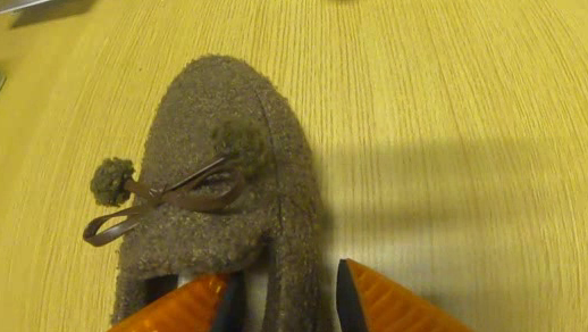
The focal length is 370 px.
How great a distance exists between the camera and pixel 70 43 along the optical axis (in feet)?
1.014

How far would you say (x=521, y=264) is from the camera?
0.162m

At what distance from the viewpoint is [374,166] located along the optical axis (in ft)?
0.664

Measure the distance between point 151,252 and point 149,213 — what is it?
0.062 ft

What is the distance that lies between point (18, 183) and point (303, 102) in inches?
9.50

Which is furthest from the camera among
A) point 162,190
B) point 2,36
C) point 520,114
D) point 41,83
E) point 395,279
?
point 2,36

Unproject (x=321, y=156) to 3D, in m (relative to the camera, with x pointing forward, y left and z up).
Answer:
(0.211, -0.016, 0.006)

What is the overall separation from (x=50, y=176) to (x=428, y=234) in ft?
0.863

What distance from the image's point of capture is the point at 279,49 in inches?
9.94

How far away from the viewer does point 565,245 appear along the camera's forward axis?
160 millimetres

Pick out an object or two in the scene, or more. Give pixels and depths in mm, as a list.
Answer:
- brown shoe [228, 177]: 141 mm

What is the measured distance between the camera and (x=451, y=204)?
18.5cm

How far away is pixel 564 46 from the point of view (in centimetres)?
20.7

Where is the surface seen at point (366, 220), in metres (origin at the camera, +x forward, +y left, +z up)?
(0.191, -0.037, -0.033)

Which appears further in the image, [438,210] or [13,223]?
[13,223]

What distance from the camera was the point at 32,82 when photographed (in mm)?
299

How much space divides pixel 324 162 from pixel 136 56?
193 mm

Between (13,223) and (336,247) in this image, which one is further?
(13,223)
